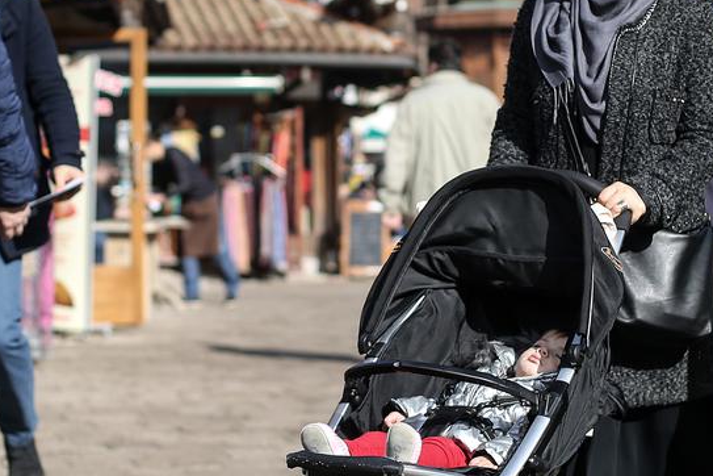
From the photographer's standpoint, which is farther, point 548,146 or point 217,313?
point 217,313

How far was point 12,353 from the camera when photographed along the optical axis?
7.08m

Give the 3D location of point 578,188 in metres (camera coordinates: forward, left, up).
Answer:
(4.72, -0.52, 0.12)

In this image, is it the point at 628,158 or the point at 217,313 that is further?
the point at 217,313

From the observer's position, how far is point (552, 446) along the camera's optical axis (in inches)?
175

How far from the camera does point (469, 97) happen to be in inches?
396

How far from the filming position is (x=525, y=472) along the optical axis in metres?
4.37

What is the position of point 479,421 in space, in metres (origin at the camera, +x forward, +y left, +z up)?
(4.56, -0.28, -0.41)

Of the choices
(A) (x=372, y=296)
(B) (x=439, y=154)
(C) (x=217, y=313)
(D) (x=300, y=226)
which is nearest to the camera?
(A) (x=372, y=296)

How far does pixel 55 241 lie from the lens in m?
14.4

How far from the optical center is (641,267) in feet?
16.0

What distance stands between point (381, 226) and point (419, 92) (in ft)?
60.0

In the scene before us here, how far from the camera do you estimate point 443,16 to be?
67.4ft

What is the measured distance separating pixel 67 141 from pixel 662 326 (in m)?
2.83

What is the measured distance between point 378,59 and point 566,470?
2583cm

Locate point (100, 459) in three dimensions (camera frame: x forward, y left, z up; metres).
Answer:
(8.73, 1.10, -0.95)

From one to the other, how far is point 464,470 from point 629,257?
85cm

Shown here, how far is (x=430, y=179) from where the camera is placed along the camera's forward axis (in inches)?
391

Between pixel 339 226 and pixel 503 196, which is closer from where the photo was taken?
pixel 503 196

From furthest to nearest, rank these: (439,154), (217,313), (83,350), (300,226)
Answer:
1. (300,226)
2. (217,313)
3. (83,350)
4. (439,154)

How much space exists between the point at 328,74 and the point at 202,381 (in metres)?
19.8

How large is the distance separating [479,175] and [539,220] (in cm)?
19

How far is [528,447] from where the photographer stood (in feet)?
14.2
